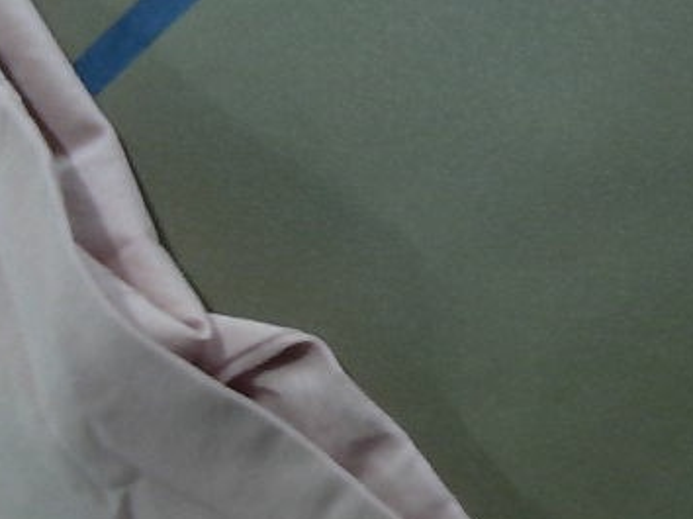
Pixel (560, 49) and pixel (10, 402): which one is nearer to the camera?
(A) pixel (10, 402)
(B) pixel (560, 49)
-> (B)
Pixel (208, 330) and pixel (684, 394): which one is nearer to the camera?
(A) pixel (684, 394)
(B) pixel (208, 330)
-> (A)
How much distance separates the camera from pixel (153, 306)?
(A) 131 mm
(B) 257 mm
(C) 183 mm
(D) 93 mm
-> (C)
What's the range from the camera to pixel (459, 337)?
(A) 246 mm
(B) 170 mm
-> (B)
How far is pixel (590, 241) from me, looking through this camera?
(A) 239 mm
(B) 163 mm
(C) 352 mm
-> (B)
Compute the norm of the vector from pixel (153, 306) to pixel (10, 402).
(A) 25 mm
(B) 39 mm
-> (B)
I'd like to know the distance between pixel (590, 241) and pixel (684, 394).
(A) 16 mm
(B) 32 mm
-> (B)
